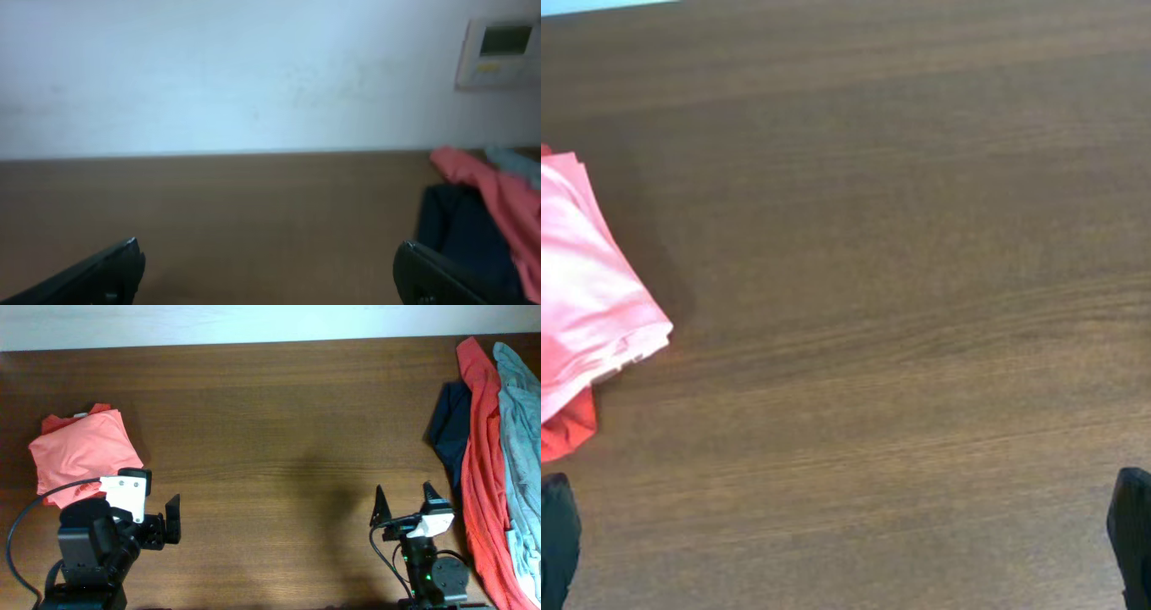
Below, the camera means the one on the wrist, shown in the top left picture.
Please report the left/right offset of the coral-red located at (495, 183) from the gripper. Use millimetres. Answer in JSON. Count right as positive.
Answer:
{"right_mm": 324}
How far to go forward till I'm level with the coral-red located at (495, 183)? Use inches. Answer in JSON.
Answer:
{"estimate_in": 10.4}
